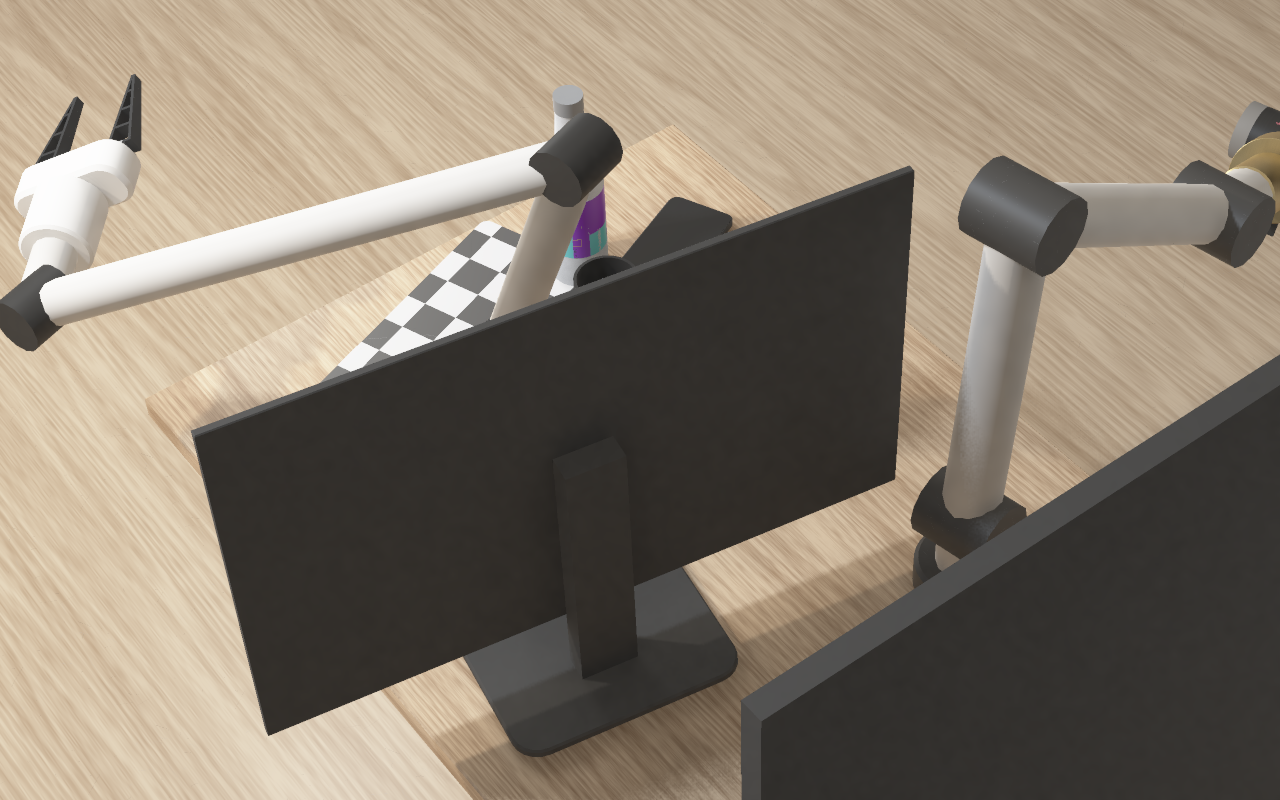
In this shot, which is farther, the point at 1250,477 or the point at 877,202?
the point at 877,202

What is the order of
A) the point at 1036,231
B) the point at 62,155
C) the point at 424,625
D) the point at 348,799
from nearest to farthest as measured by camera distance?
the point at 1036,231 < the point at 424,625 < the point at 62,155 < the point at 348,799

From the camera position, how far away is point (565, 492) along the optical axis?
6.593ft

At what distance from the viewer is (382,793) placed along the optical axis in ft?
9.669

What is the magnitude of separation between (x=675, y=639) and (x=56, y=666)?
116.6 centimetres

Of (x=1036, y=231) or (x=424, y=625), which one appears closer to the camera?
(x=1036, y=231)

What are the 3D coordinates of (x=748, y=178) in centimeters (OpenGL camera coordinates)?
(16.1, 32.9, -366.8)

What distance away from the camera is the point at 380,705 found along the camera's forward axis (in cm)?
303.5

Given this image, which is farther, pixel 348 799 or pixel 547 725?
pixel 348 799

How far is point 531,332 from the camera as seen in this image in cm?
190.0

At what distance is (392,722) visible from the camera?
3.017 m

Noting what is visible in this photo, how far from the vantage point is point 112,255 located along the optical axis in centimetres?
360.1

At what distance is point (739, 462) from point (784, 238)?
0.821 feet

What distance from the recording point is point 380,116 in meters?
3.792

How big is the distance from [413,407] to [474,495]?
132mm

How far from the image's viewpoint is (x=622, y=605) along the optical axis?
2.146 metres

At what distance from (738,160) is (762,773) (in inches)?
88.27

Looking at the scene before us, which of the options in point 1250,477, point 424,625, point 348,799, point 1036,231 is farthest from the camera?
point 348,799

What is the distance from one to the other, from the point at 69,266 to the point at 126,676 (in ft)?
2.946

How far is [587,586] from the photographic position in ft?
6.904

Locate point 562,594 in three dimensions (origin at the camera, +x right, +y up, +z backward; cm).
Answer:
(-6.7, -16.9, -214.1)

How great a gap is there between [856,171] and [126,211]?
1.086 meters

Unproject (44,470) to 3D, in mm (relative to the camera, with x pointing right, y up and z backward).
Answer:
(-800, -95, -3318)
